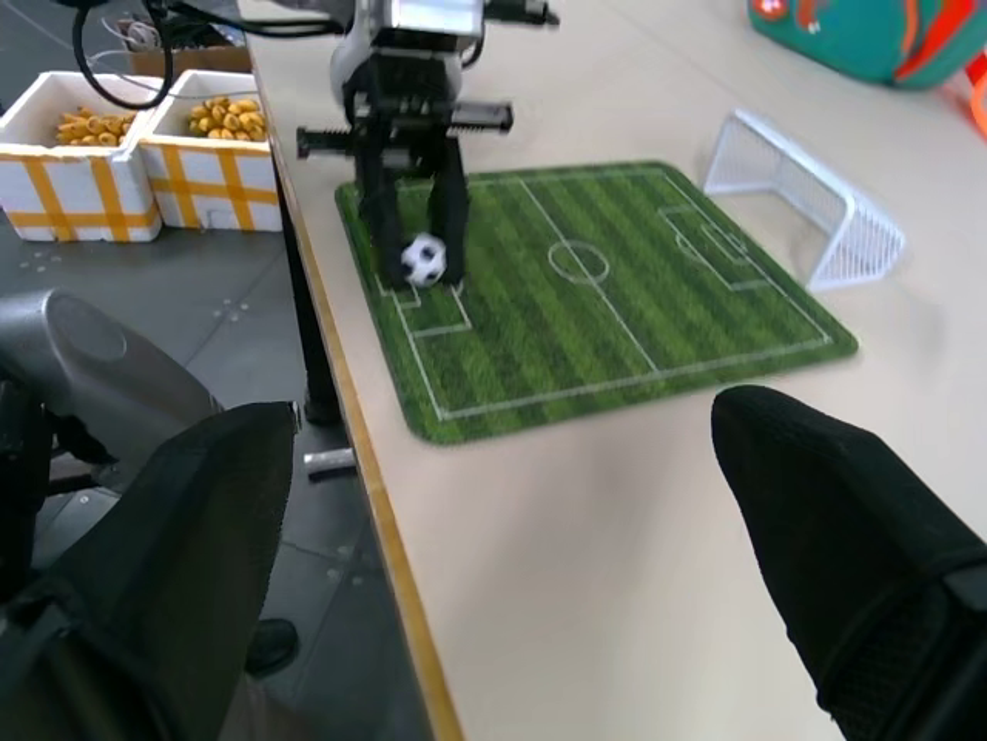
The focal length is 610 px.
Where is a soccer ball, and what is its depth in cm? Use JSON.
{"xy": [423, 258], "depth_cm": 28.3}
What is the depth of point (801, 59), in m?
0.614
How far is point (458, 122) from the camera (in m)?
0.289
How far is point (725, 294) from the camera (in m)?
0.319
